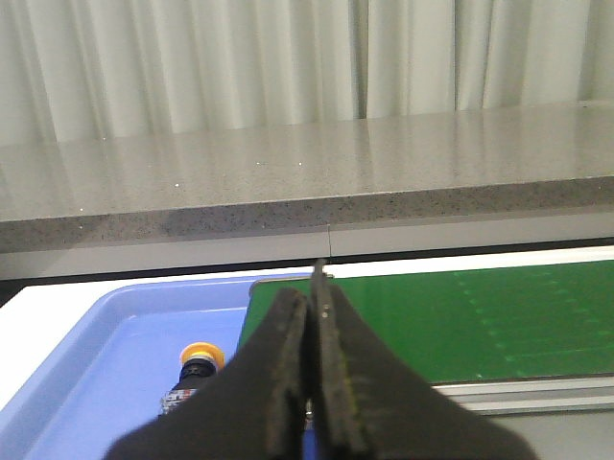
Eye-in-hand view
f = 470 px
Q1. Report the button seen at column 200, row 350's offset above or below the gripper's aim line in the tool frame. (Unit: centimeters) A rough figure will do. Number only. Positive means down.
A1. 18

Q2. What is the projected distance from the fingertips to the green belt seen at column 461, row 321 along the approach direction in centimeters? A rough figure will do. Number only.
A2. 21

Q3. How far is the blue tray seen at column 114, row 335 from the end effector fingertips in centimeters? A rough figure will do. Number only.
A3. 43

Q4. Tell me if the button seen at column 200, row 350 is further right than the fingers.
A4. Nope.

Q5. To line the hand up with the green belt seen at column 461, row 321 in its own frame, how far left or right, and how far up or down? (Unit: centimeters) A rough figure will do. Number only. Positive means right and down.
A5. 12, 13

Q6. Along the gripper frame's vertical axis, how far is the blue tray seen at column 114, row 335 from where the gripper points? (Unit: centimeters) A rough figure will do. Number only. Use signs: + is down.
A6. 22

